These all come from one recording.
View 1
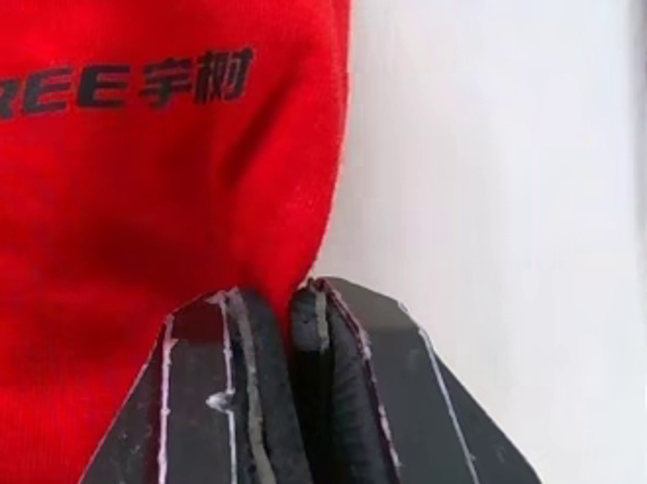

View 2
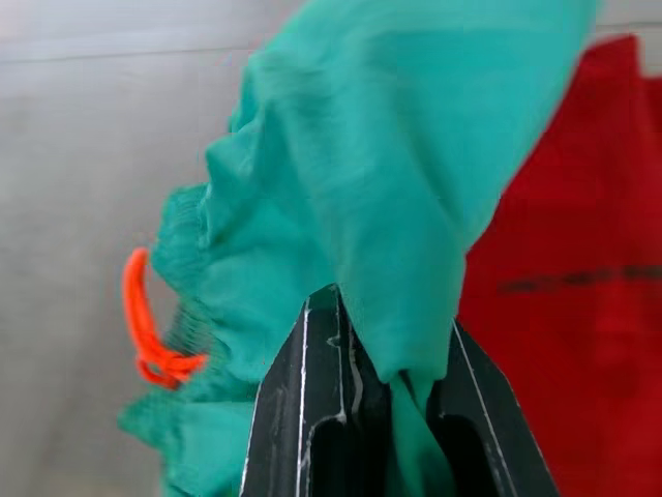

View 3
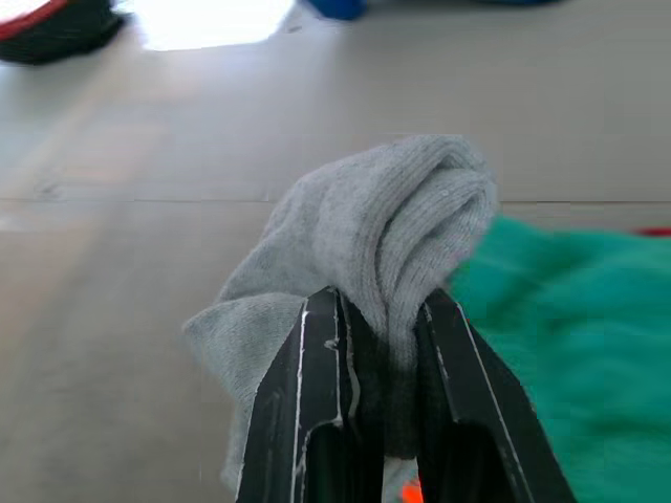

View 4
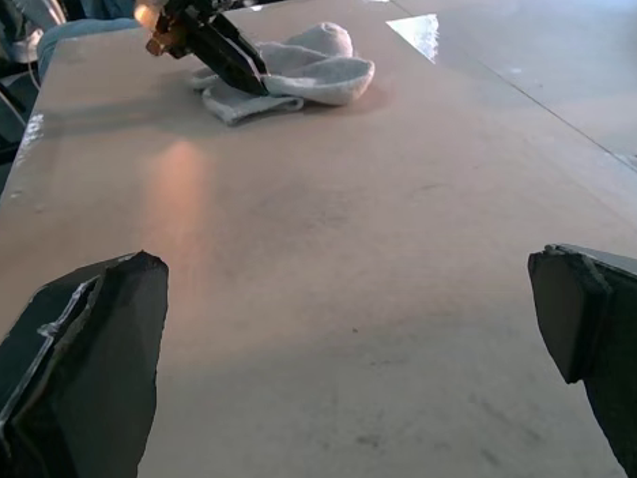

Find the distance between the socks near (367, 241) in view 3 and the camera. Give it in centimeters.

Roughly 7.6 cm.

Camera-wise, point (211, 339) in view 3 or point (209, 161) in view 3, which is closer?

Point (211, 339) in view 3.

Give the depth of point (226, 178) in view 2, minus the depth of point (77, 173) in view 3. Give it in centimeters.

-27.6 cm.

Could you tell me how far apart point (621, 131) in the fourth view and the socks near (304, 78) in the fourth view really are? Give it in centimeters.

Roughly 22.6 cm.

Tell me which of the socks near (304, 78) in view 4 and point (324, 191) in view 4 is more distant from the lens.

The socks near (304, 78) in view 4.

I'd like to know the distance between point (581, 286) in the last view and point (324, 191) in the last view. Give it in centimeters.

Roughly 23.6 cm.

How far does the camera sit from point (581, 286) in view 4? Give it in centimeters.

Roughly 8.5 cm.

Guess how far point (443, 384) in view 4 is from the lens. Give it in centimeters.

Roughly 20.7 cm.

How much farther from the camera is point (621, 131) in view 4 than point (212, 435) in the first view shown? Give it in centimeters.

26.4 cm.

